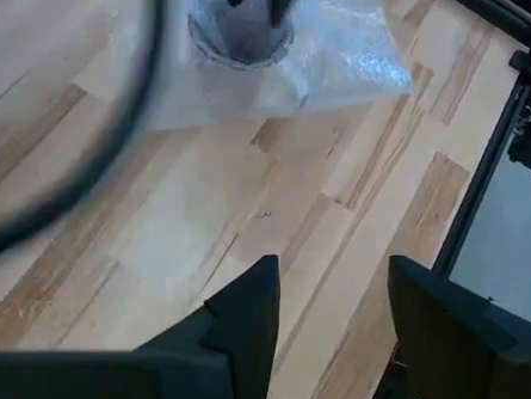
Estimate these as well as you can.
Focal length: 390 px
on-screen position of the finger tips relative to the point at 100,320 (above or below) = above
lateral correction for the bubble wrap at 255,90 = left
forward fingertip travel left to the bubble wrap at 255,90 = 333 millimetres
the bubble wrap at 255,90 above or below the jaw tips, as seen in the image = above
